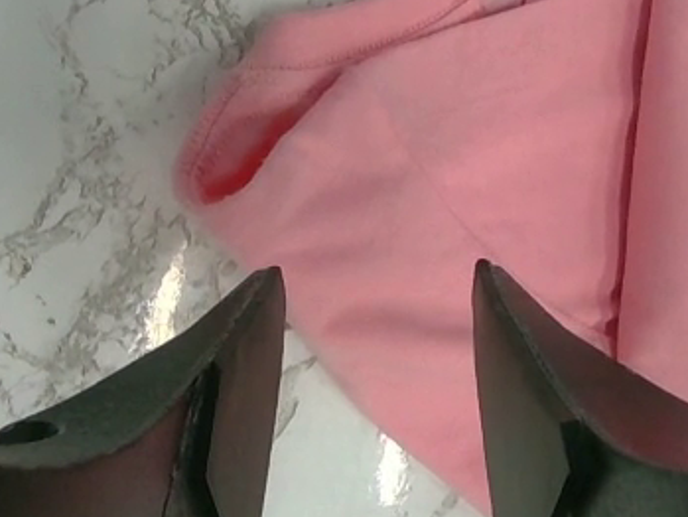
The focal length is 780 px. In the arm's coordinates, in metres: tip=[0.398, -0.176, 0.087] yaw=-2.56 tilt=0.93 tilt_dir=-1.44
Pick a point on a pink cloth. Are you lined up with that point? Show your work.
Pink cloth: pixel (570, 168)
Where the gripper would land, going straight down: (273, 253)
Offset right in the image ≈ 0.113 m
Offset up in the image ≈ 0.018 m
Image right, in the arm's axes = (cos(yaw), sin(yaw)) = (cos(-2.56), sin(-2.56)) = (-0.836, -0.549)
Image up, in the arm's axes = (-sin(yaw), cos(yaw)) = (0.549, -0.836)
Move = offset right × image right + offset up × image up = 0.113 × (-0.836, -0.549) + 0.018 × (0.549, -0.836) = (-0.085, -0.077) m
New position = tip + move = (0.398, -0.176) + (-0.085, -0.077) = (0.313, -0.253) m
Distance to move = √((-0.085)² + (-0.077)²) = 0.115 m
Lined up (within 0.02 m)? 0.115 ≥ 0.02, so no
